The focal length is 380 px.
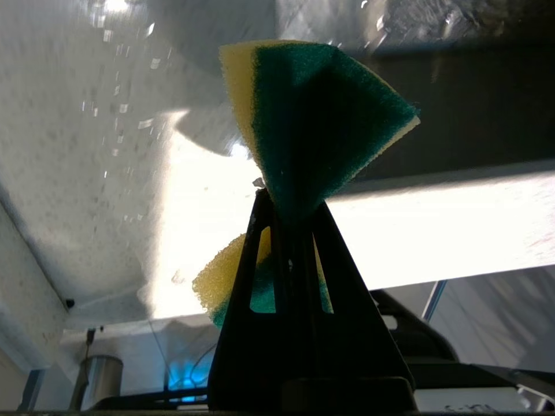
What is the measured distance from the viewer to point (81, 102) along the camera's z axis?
17.3 centimetres

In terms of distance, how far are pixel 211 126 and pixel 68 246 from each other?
0.12 m

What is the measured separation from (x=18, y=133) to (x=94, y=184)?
0.142ft

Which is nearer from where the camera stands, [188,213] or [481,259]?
[188,213]

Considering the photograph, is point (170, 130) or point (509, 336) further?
point (509, 336)

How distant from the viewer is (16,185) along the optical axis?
0.20 metres

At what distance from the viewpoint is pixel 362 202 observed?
9.55 inches

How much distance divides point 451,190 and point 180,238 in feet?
0.59

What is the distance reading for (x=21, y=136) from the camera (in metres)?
0.18

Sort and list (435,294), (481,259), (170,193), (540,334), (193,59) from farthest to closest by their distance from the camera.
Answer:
(435,294), (540,334), (481,259), (170,193), (193,59)

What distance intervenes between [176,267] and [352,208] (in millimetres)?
124

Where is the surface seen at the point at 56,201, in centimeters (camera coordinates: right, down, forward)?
(-12.5, -0.3, 20.5)

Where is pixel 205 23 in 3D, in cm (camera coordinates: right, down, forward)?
(-3.1, -8.0, 16.2)

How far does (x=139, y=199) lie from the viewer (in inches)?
8.32

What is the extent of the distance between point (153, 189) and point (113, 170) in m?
0.02

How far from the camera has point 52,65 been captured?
0.16 m

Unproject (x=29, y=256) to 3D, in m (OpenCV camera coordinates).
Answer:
(-0.154, 0.030, 0.223)

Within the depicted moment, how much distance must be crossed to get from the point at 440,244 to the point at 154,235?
0.674 ft

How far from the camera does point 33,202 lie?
20.3 centimetres

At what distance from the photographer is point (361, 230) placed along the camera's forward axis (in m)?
0.26

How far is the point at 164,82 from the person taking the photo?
0.17 meters

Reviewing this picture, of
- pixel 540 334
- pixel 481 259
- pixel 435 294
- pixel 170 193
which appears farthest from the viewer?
pixel 435 294

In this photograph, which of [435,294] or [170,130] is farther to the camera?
[435,294]
